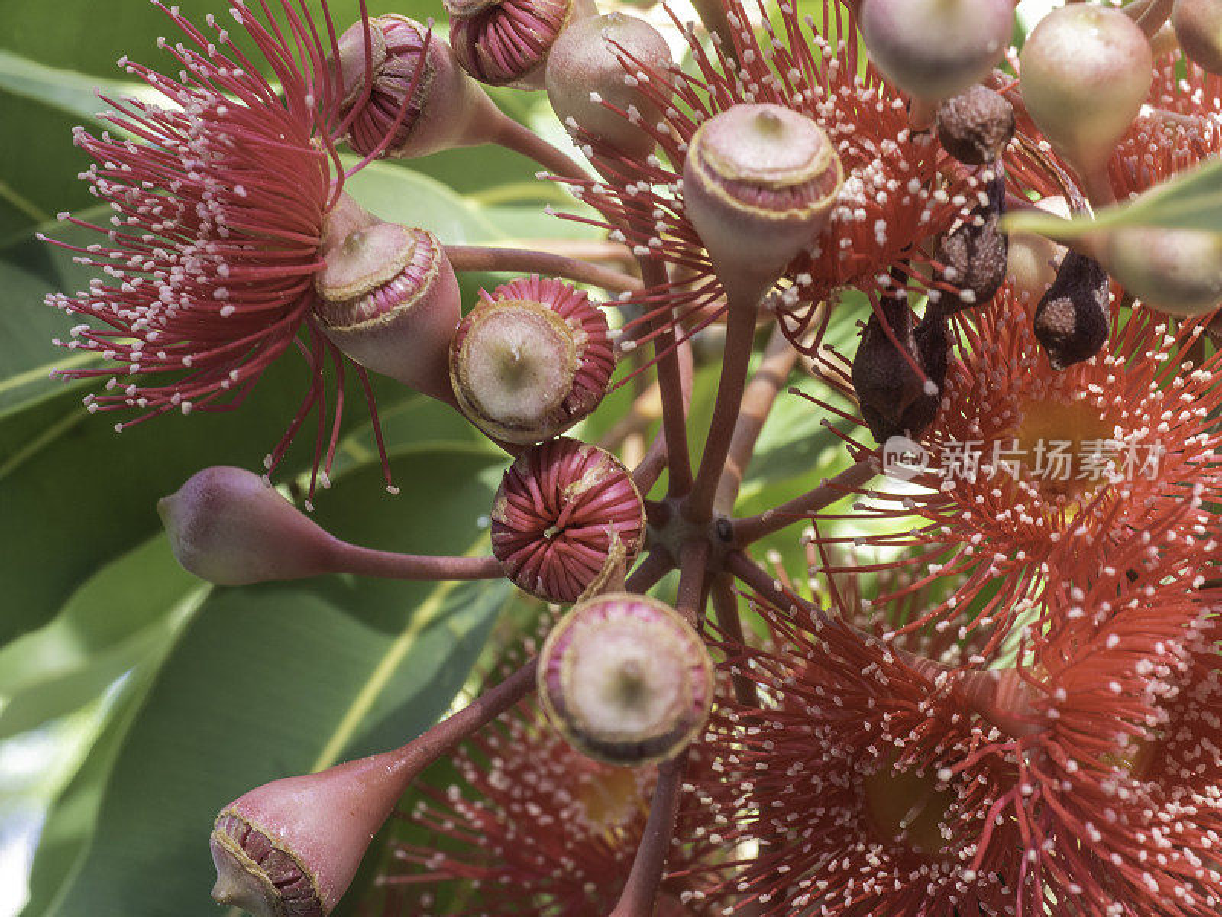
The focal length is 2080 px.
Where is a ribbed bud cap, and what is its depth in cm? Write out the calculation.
Pixel: (388, 298)
Edge pixels: (339, 202), (442, 399)
Apparent span = √((442 - 339)² + (399 - 202)²) = 222 px
Actual span ≈ 1.4 cm
Depth = focal length × actual span / apparent span = 2080 × 1.4 / 222 = 13.1 cm
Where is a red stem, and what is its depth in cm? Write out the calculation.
Pixel: (671, 387)
Edge pixels: (649, 259), (683, 491)
Apparent span = √((683 - 649)² + (491 - 259)²) = 234 px
Actual span ≈ 1.6 cm
Depth = focal length × actual span / apparent span = 2080 × 1.6 / 234 = 14.2 cm
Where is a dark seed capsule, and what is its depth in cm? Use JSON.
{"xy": [1074, 312], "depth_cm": 12.8}
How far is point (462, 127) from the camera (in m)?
0.150
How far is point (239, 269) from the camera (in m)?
0.136
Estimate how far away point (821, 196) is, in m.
0.122
